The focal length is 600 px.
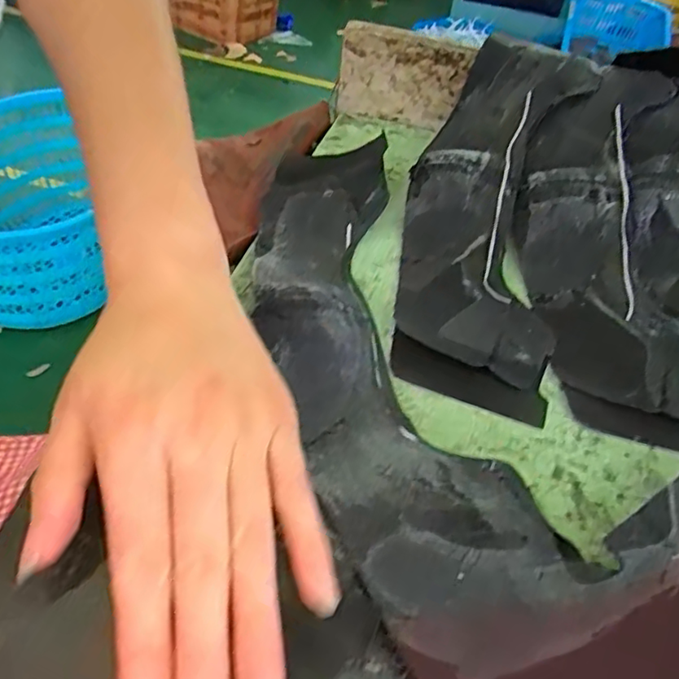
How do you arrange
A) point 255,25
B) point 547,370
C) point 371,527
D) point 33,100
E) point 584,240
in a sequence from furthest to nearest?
point 255,25 > point 33,100 > point 584,240 > point 547,370 > point 371,527

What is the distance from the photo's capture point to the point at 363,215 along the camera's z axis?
0.393 meters

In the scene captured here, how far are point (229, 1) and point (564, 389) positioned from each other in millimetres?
2480

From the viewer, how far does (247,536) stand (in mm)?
201

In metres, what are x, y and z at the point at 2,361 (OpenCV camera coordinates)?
(-0.752, 0.048, 1.331)

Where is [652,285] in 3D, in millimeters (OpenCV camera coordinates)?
(196, -34, 373)

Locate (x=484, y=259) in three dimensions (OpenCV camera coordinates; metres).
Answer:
(0.092, -0.051, 0.378)

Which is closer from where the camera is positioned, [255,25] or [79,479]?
[79,479]

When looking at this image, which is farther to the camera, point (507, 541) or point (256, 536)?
point (507, 541)

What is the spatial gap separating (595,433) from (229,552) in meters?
0.198

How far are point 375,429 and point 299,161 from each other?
0.232 metres

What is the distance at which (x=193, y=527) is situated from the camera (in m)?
0.195

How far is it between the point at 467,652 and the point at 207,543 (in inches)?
3.62

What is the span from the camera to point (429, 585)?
210 mm

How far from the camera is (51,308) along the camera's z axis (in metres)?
1.258

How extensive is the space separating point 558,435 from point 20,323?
123.0 cm

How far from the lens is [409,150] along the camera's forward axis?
476 millimetres

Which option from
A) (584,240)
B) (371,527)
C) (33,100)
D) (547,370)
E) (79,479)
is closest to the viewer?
(79,479)

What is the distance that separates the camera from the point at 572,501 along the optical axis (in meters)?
0.273

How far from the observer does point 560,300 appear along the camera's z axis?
364 millimetres

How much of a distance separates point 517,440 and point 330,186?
0.216 meters

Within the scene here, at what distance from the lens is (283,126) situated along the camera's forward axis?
49.4cm
